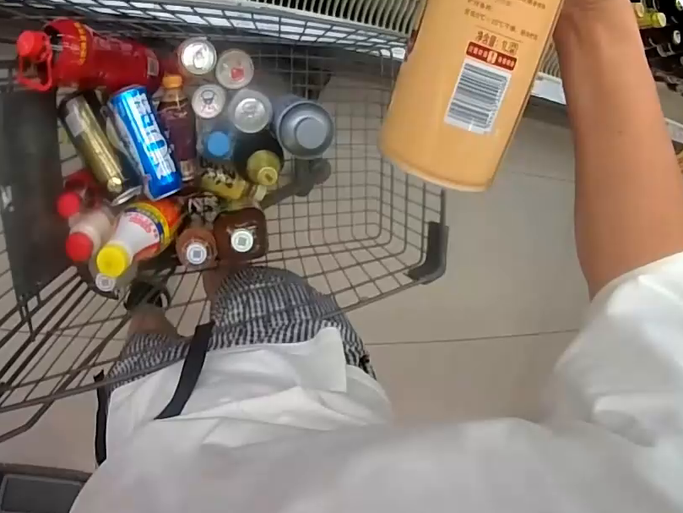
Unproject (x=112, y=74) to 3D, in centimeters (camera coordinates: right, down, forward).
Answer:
(-31.2, -24.2, 62.4)

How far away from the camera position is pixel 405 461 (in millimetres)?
259

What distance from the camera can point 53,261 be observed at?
649mm

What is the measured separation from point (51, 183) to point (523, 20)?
63.7 centimetres

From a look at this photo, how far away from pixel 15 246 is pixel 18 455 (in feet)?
4.35

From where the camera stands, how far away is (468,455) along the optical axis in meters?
0.25

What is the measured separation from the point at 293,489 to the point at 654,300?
246mm

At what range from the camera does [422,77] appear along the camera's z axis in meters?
0.28

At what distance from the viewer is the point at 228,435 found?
37.0 centimetres

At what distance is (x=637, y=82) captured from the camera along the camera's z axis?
0.961 feet

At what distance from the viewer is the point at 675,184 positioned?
1.000ft

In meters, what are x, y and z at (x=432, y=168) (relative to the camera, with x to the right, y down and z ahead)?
(0.055, -0.053, 0.308)

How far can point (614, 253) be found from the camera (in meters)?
0.33

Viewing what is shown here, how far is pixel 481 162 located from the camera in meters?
0.30

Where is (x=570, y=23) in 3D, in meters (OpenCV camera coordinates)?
(0.158, -0.154, 0.302)
